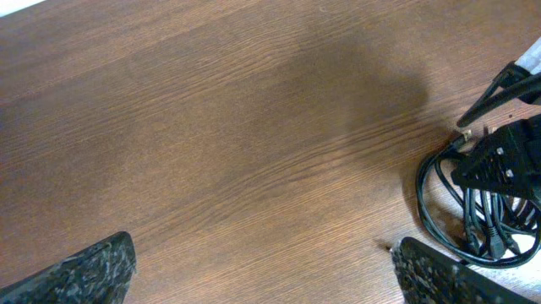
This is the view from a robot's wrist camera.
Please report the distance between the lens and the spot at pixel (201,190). 357 mm.
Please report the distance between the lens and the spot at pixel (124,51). 404 mm.
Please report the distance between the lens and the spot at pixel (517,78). 249 mm.
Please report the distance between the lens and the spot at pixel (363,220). 340 mm.
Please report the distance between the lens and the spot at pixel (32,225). 359 mm.
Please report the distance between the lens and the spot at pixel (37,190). 368 mm.
